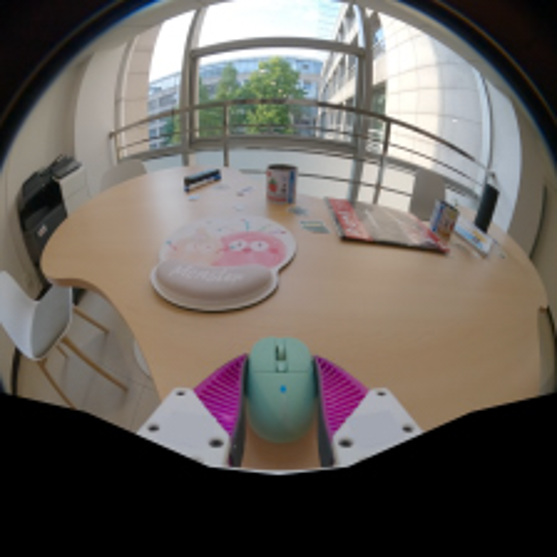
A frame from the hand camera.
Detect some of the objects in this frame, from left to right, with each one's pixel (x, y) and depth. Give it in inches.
white chair: [125, 170], 40.1 in
small box: [195, 180], 22.7 in
pink mouse pad: [215, 264], 11.9 in
mug: [282, 180], 17.7 in
magazine: [359, 222], 16.8 in
white chair: [428, 187], 46.0 in
mug: [443, 217], 16.4 in

